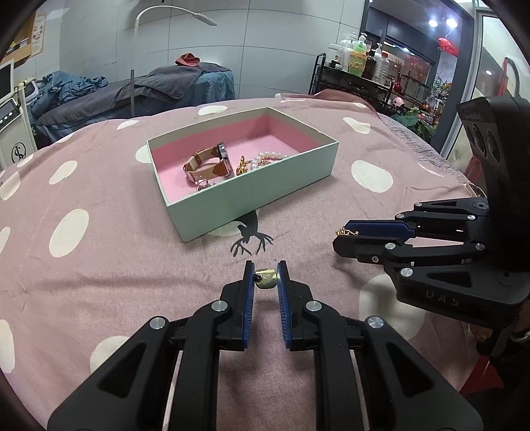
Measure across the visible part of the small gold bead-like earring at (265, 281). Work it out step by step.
Real size ≈ 1.3 cm
Endpoints: (265, 268), (265, 289)
Size in the image = 289 − 268 = 21 px
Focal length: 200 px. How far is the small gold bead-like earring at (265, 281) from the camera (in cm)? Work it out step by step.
Depth = focal length × real size / size in the image = 200 × 1.3 / 21 = 12.4 cm
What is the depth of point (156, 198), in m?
0.210
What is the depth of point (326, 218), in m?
0.201
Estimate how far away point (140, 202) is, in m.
0.201
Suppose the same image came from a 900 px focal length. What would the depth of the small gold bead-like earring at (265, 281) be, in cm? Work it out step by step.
Depth = focal length × real size / size in the image = 900 × 1.3 / 21 = 55.7 cm
